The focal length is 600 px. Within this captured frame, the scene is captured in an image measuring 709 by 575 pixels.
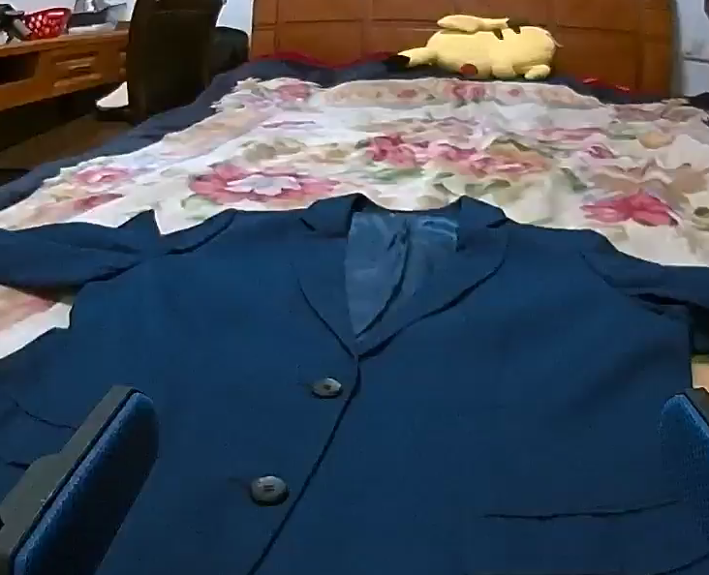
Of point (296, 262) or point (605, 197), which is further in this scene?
point (605, 197)

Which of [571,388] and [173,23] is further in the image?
[173,23]

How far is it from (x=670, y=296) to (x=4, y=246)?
0.587 m

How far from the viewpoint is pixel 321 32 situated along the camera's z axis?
1.811 metres

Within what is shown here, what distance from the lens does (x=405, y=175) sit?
2.789ft

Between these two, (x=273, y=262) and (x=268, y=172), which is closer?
(x=273, y=262)

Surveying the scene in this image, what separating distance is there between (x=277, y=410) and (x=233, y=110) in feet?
3.787

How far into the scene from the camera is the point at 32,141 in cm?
144.6

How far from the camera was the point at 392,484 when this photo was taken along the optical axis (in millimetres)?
284

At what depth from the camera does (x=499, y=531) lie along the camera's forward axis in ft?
0.822

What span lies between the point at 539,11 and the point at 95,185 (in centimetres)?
143.2

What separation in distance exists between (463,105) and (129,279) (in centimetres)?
112.0

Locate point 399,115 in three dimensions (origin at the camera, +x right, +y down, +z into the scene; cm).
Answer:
(9.6, -37.3, 131.1)

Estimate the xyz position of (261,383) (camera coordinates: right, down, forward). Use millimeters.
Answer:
(-56, 58, 367)

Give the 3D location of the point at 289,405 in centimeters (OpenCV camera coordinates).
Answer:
(-3.7, 6.7, 34.7)

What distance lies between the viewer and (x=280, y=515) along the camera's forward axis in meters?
0.266

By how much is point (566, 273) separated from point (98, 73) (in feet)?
5.391

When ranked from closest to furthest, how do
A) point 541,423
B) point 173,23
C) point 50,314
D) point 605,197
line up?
point 541,423
point 50,314
point 605,197
point 173,23

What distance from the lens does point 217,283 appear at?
0.480 m

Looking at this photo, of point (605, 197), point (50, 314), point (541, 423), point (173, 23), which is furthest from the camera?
point (173, 23)

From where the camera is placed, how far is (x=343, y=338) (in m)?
0.410

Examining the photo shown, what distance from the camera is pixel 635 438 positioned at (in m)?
0.292

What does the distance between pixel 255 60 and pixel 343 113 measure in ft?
1.653
